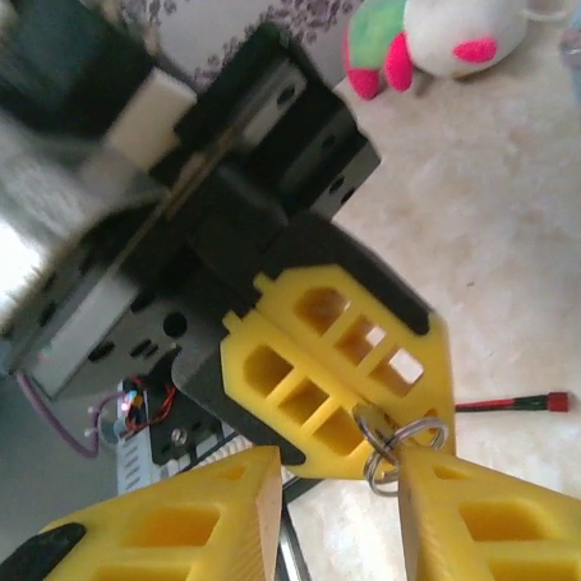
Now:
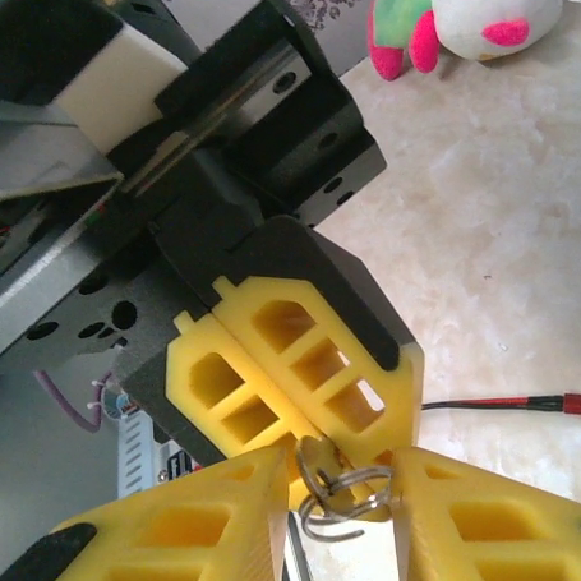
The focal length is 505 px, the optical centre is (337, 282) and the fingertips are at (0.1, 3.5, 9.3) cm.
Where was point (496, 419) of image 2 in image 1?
[485, 421]
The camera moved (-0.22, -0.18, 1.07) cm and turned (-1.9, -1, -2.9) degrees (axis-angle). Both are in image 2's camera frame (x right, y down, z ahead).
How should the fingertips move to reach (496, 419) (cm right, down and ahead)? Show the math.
In image 1: (485, 421)
Lens distortion: small, but the point shifts too little to triangulate reliably
Depth ≈ 29.9 cm
Right of the camera = (x - centre x) × depth / focal length = (496 - 337) × 29.9 / 505 = 9.4 cm
Down from the camera = (y - centre y) × depth / focal length = (419 - 282) × 29.9 / 505 = 8.1 cm
From the fingertips = (right, down, depth) - fingertips = (9.4, 8.1, 29.9) - (0.1, 3.5, 9.3) = (9.3, 4.6, 20.6) cm
Between the fingers? no
